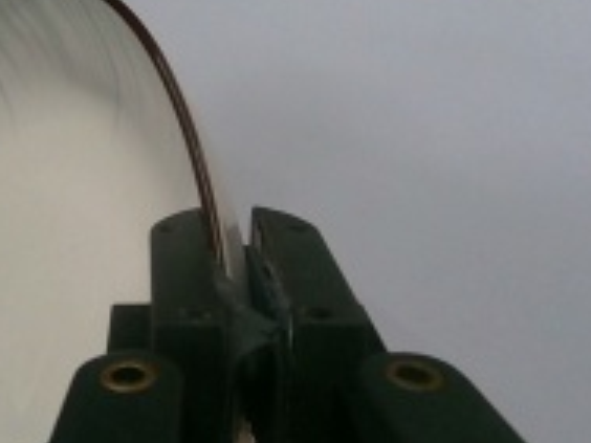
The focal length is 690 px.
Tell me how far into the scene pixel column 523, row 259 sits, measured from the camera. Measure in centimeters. 29.0
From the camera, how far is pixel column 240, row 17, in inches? 17.2
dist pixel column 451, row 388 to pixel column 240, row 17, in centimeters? 39.6
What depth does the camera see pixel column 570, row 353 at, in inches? 10.4
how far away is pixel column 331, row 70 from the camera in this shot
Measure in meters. 0.382
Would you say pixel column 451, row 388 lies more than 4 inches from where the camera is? No
